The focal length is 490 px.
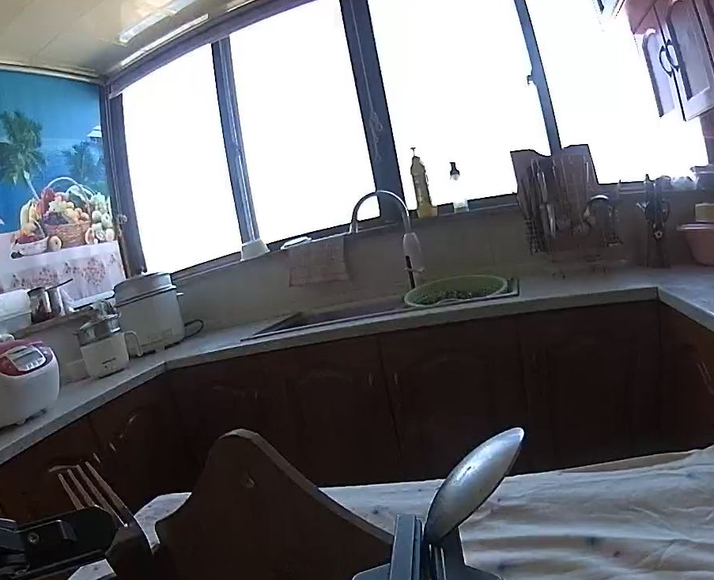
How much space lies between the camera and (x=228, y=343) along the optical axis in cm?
147.4

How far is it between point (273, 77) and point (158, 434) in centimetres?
156.3

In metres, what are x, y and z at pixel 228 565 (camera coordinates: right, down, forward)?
(-0.052, 0.100, 0.159)

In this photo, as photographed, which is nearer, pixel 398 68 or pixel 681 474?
pixel 681 474

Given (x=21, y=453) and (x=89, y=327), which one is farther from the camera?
(x=89, y=327)

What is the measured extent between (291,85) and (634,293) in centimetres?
165.5

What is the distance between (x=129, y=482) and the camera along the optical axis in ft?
3.928

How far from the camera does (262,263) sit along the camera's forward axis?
196.0cm

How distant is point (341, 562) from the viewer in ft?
0.437

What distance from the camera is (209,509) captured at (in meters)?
0.163

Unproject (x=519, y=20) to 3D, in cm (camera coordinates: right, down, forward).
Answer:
(59.5, -113.7, 169.8)

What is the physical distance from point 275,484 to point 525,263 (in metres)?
1.557

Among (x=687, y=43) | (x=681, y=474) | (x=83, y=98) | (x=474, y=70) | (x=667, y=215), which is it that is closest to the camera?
(x=681, y=474)

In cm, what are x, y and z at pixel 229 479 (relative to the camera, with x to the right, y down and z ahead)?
(-4.6, 6.4, 15.7)

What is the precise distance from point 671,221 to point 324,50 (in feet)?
5.041

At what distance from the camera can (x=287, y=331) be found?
1396mm

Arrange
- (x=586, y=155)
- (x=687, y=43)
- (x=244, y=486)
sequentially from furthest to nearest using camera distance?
1. (x=586, y=155)
2. (x=687, y=43)
3. (x=244, y=486)

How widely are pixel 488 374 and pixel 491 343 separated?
0.261 feet

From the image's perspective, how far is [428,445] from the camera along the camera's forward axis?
4.054 feet

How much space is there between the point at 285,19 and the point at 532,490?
87.93 inches

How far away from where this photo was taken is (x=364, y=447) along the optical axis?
4.244 ft

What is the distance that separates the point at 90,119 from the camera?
6.998 ft

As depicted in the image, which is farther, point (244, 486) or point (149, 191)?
point (149, 191)
